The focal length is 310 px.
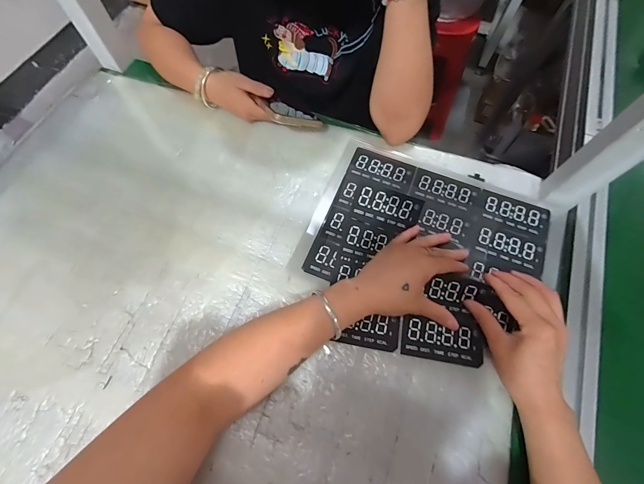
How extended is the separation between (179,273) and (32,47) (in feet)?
6.185

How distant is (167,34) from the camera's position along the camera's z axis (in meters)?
0.514

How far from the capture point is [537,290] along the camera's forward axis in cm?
34.4

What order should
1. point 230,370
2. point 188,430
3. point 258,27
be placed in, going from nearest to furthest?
point 188,430 < point 230,370 < point 258,27

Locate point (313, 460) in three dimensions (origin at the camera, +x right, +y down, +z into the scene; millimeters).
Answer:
(-9, 225, 321)

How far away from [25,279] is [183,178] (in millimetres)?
233

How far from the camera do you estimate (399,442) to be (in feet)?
1.073

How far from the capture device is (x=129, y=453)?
238 mm

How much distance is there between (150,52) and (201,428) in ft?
1.868

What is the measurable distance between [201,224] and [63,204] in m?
0.195

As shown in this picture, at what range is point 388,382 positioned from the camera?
35.0 centimetres

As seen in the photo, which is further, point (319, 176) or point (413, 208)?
point (319, 176)

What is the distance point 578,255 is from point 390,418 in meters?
0.334

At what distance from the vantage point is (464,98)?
1.560 m

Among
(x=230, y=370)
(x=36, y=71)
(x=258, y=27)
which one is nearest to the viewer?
(x=230, y=370)

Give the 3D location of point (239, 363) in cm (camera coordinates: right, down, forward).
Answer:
(-7.9, 11.6, 29.8)

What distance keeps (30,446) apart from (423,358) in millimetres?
427

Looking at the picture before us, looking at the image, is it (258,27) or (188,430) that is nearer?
(188,430)

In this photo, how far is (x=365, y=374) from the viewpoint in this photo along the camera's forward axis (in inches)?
13.90

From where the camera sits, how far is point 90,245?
0.414 metres

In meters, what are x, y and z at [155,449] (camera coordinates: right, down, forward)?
(-0.131, 0.163, 0.246)

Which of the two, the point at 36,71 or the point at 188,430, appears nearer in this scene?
the point at 188,430

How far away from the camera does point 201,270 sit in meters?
0.399
